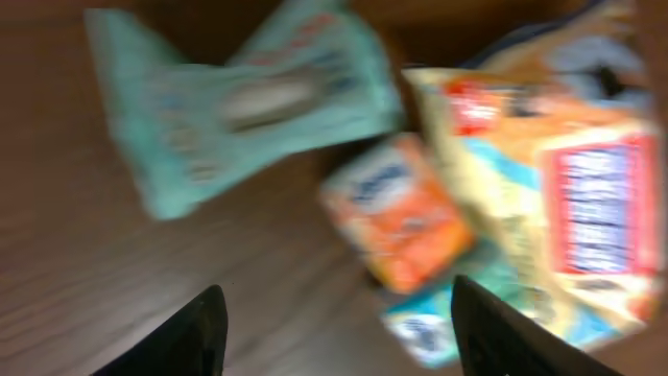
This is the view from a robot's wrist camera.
- Is 50 mm more than the distance from the fingertips to the orange packet? Return a boolean.
- False
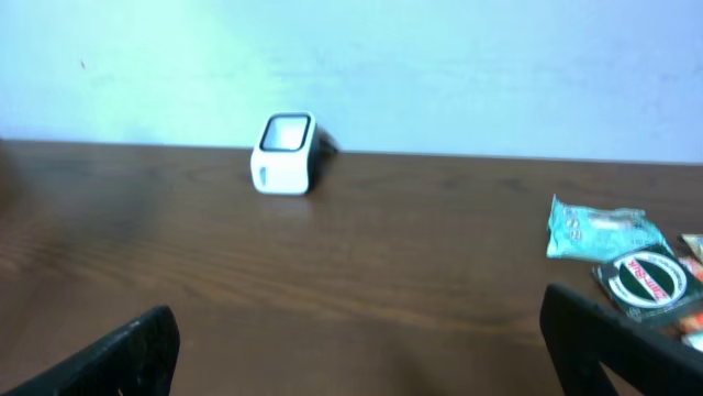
- Is 100 mm more than the distance from the fingertips to the round label? Return a boolean.
- False
